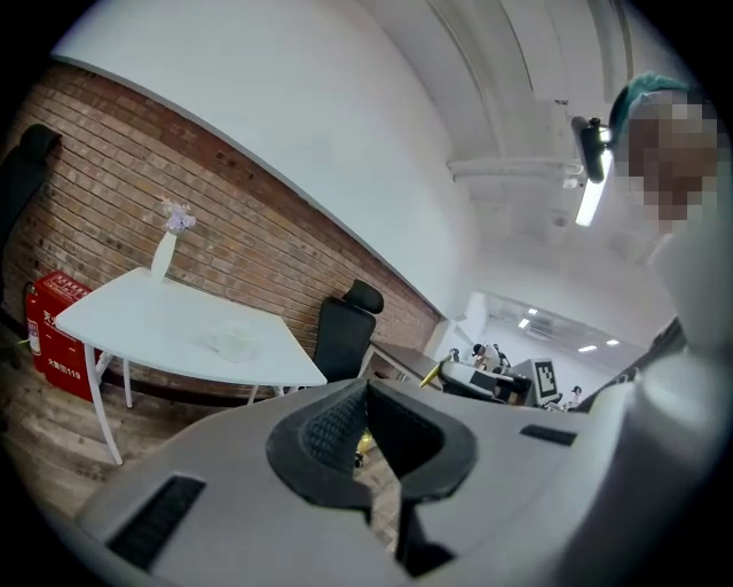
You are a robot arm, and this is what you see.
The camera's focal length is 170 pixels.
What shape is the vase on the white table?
The vase is tall and slender.
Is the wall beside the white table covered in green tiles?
No, it's brick.
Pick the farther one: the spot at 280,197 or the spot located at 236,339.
The spot at 280,197.
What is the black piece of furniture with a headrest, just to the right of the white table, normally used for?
It is a chair, normally used for sitting on.
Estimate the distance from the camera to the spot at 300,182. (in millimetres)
Approx. 750 mm.
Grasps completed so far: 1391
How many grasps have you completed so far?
I have completed 1391 grasps so far.
